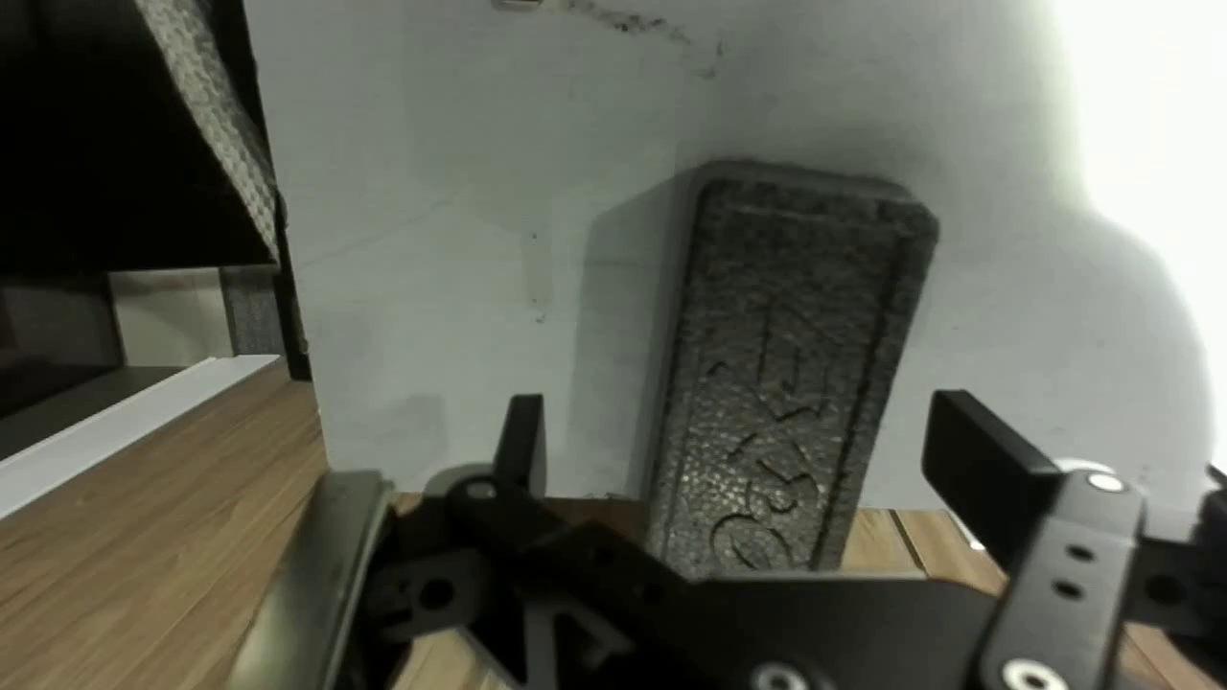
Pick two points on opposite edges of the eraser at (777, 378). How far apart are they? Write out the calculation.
Physical size: about 5.2 cm
Opposite edges: (668, 357), (885, 400)
Apparent size = sqrt((885 - 668)^2 + (400 - 357)^2) = 221 px
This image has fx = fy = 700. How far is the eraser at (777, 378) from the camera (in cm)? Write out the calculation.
Depth = focal length * physical size / apparent size = 700 * 5.2 / 221 = 16.5 cm
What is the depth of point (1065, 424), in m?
0.190
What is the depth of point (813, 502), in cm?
17.7
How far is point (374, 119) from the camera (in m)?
0.187
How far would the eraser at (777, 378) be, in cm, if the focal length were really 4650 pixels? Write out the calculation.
Depth = focal length * physical size / apparent size = 4650 * 5.2 / 221 = 109.4 cm
